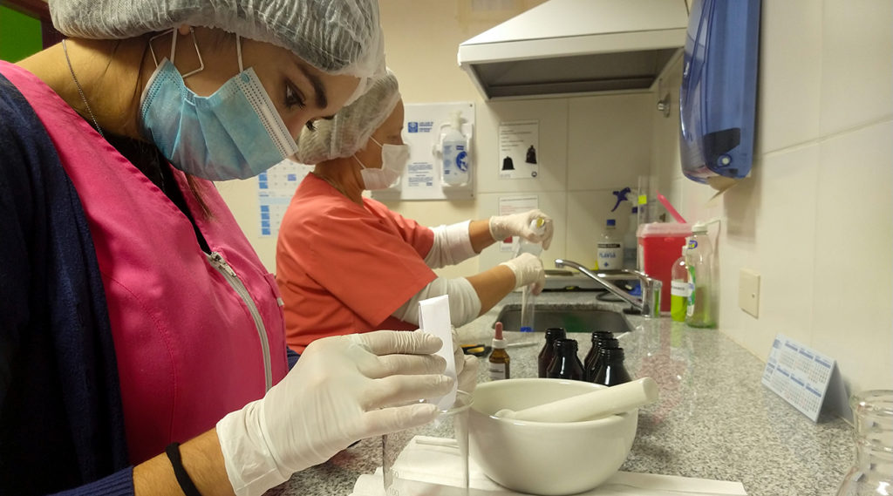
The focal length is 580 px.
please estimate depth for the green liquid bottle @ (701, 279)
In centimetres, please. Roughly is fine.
103
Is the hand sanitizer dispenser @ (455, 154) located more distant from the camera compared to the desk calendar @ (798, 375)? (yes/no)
Yes
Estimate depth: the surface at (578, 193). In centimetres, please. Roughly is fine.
164
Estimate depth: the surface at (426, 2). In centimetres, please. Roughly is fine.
167
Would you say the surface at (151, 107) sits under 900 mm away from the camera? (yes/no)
Yes
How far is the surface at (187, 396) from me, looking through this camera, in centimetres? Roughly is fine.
54
